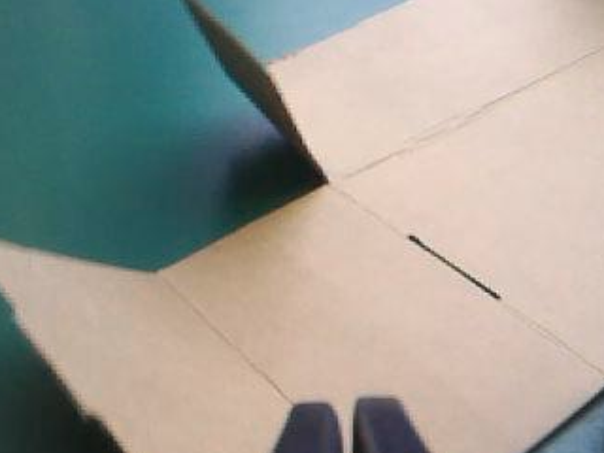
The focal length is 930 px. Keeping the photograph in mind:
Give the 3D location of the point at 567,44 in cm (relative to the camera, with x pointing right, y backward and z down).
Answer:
(16.5, -57.8, -11.4)

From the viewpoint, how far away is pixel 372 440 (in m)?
0.102

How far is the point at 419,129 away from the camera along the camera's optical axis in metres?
0.513

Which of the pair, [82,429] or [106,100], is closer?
[82,429]

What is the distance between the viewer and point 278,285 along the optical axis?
414 millimetres

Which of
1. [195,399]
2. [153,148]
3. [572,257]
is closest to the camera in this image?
[195,399]

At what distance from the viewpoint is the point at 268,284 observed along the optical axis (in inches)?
16.37

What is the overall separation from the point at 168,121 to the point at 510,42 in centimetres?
22.0

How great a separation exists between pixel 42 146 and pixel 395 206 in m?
0.206

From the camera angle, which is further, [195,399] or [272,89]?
[272,89]

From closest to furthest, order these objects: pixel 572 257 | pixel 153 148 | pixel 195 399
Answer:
pixel 195 399 < pixel 572 257 < pixel 153 148

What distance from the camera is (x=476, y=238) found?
1.422 ft

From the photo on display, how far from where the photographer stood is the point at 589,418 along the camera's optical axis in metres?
0.346

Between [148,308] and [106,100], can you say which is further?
[106,100]

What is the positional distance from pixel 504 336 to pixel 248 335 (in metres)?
0.107

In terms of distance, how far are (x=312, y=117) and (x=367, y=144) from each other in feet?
0.136

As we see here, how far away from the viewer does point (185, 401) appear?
13.46 inches

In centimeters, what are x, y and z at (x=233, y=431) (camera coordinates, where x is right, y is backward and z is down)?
(-2.5, -34.1, 7.5)

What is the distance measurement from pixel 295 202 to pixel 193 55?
0.182 meters

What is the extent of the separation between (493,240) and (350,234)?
6.7 cm

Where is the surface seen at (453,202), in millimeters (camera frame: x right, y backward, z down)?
(75, -457, -12)

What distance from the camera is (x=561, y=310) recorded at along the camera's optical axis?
39.2 cm

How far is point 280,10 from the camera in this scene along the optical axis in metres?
0.648
